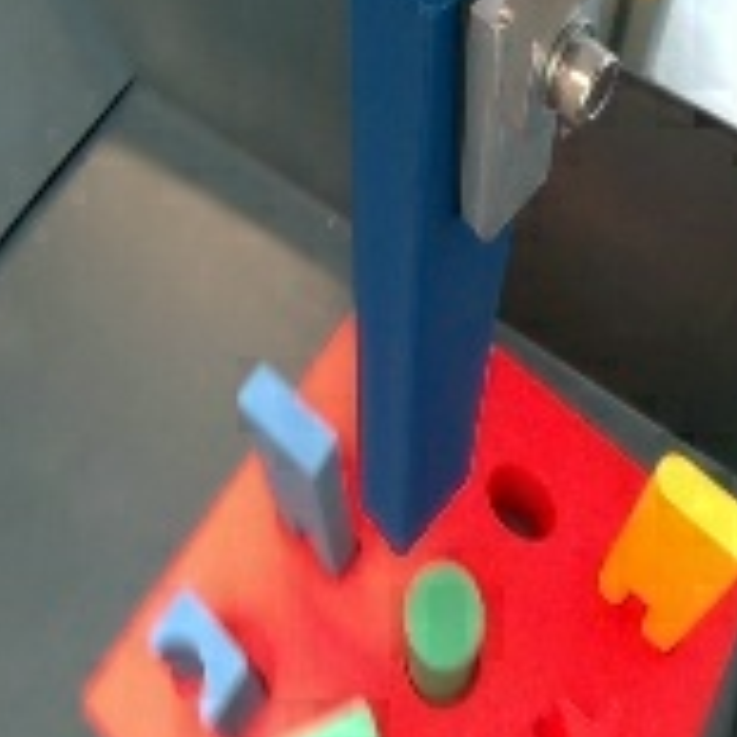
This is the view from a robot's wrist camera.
[request] Checking: how far is the surface at 164,710 from my camera right now? In mm, please.
[reply] 351 millimeters
[request] Estimate, in the real 3D scene, the distance from the surface at 420,587 to the surface at 221,126. In mm, please.
[reply] 317 millimeters
[request] How far does the surface at 520,301 sit from the surface at 416,297? In mm, please.
[reply] 306 millimeters
